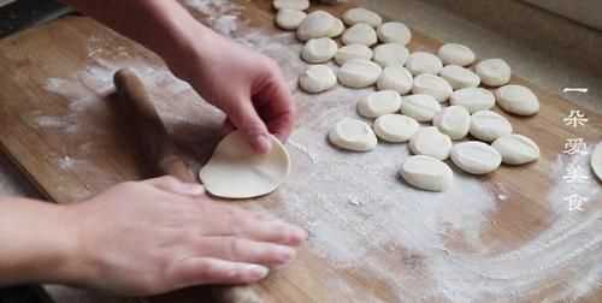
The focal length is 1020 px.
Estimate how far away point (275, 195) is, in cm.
81.6
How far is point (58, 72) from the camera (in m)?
0.93
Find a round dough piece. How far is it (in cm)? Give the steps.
Pixel: (245, 168)
Edges: (199, 174), (289, 164)
Apparent size = sqrt((289 - 199)**2 + (174 - 164)**2) = 91 px
Actual size ~ 7.3 cm
Depth = focal length * actual size / apparent size = 1020 * 7.3 / 91 = 81.8 cm
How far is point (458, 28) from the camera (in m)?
1.03
